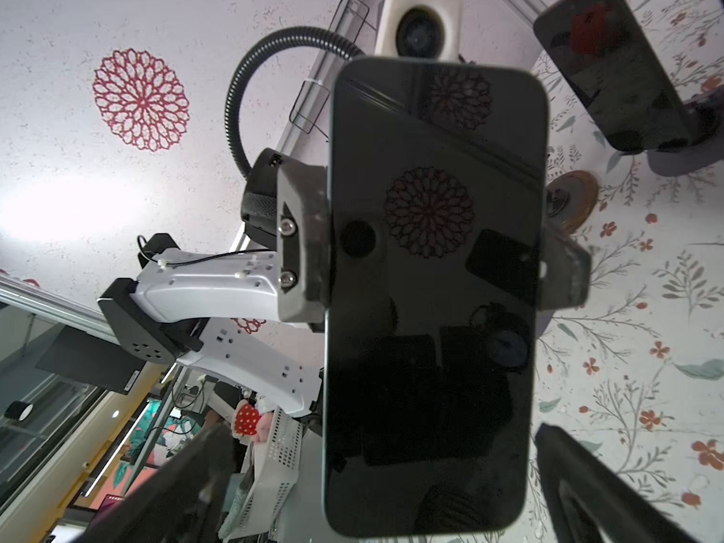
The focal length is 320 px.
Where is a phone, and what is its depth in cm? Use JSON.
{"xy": [589, 32], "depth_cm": 23.8}
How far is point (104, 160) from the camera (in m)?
0.644
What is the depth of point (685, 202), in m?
0.276
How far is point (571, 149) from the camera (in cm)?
43.5
